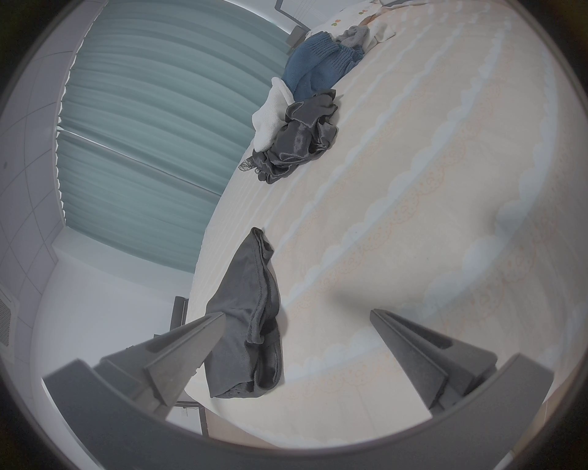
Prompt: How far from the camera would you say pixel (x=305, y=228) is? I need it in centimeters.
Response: 19.1 centimeters

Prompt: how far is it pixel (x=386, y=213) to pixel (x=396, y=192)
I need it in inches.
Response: 0.7 inches

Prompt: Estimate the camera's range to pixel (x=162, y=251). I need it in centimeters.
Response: 194.2 centimeters

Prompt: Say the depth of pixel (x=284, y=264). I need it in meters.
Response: 0.202 meters

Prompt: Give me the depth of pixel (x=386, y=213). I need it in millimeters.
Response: 112 millimeters

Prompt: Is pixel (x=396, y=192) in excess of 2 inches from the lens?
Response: Yes

